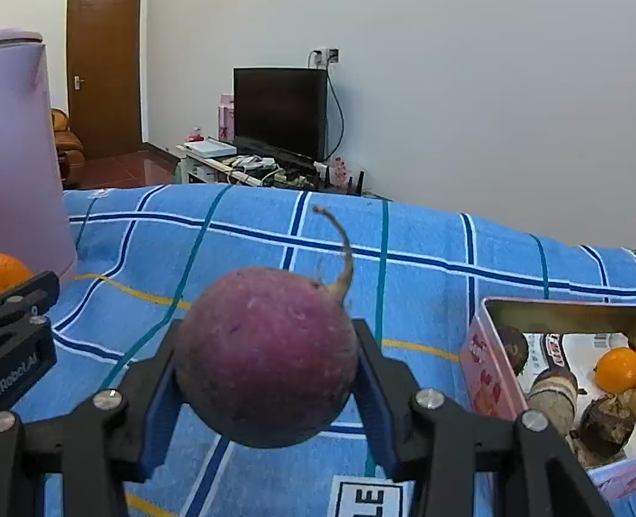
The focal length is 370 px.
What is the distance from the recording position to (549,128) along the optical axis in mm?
1026

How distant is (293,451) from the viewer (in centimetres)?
17.7

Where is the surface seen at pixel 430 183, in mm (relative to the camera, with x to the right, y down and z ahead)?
(467, -297, 1461)

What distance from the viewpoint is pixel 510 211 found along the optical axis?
4.027 feet

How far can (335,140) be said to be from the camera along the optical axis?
5.863 feet

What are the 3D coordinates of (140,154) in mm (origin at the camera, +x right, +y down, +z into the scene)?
(-2089, -1225, 3926)

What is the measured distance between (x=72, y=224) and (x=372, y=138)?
4.794 feet

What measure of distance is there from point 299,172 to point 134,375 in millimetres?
1676

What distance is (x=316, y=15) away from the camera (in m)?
1.618

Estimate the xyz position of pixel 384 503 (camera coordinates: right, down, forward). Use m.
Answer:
(0.036, 0.118, 0.150)

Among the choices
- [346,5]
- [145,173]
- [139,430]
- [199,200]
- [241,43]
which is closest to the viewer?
[139,430]

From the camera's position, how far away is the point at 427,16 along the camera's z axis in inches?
47.66

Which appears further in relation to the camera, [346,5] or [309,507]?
[346,5]

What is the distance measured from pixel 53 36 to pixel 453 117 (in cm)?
406.6

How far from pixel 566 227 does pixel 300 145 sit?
127.2 cm

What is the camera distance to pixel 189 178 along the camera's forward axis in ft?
7.941

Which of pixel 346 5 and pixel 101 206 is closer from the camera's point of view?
pixel 101 206

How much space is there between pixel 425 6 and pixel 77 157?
295.5 centimetres

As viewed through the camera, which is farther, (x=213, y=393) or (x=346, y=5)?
(x=346, y=5)

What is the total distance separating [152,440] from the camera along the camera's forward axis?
0.065 meters

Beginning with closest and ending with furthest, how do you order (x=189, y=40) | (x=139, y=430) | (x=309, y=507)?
(x=139, y=430)
(x=309, y=507)
(x=189, y=40)

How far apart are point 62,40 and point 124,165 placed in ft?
5.495

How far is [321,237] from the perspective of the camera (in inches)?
12.52
